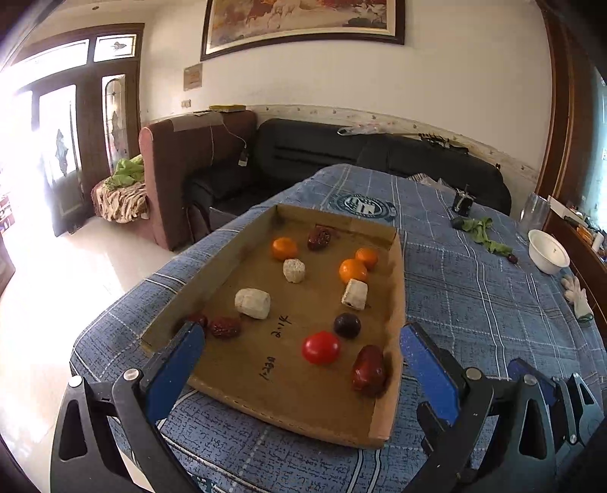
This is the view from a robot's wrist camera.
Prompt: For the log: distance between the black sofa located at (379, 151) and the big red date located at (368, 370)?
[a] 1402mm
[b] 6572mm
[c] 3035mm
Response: [a] 1402mm

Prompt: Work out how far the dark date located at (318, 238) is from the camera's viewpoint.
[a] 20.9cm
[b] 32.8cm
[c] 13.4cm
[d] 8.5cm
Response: [b] 32.8cm

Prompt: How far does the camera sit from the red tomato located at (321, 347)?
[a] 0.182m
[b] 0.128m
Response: [a] 0.182m

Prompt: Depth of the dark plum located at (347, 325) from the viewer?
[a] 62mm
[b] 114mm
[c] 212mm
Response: [c] 212mm

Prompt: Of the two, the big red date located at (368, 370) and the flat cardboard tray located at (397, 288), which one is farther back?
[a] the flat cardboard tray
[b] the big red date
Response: [a] the flat cardboard tray

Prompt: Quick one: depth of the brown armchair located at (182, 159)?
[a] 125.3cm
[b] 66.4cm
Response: [a] 125.3cm

